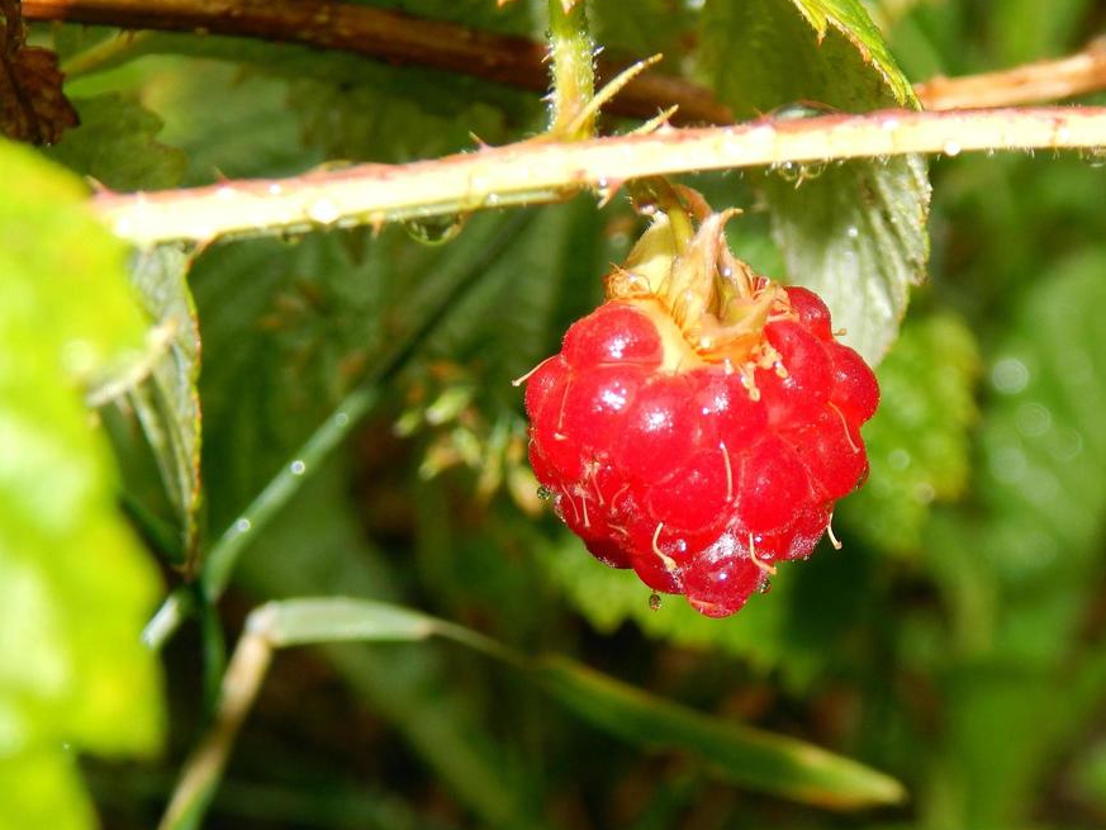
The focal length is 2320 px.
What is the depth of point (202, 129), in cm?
13.3
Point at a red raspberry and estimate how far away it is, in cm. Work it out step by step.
Pixel: (699, 420)
Edges: (686, 191), (710, 615)
Span in pixels = √((710 - 686)² + (615 - 191)²) = 425 px
Physical span ≈ 1.8 cm
Depth = focal length × physical span / span in pixels = 2320 × 1.8 / 425 = 9.8 cm
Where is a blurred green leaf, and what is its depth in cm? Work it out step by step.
Pixel: (608, 703)
Edges: (260, 608), (901, 797)
Span in pixels = √((901 - 260)² + (797 - 608)²) = 668 px
Physical span ≈ 3.7 cm
Depth = focal length × physical span / span in pixels = 2320 × 3.7 / 668 = 12.9 cm
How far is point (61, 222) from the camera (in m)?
0.08
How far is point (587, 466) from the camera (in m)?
0.10
